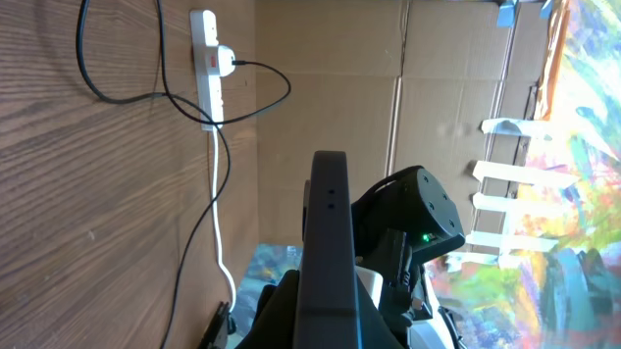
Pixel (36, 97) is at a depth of 10.3 inches.
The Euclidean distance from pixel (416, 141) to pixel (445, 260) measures 17.4 inches.
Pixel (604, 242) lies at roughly 41.5 inches from the camera.
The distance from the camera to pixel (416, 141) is 39.6 inches.
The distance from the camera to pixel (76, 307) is 12.3 inches.
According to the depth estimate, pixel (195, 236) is 23.2 inches from the camera.
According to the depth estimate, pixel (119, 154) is 14.4 inches from the camera.
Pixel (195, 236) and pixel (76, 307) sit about 11.0 inches from each other.
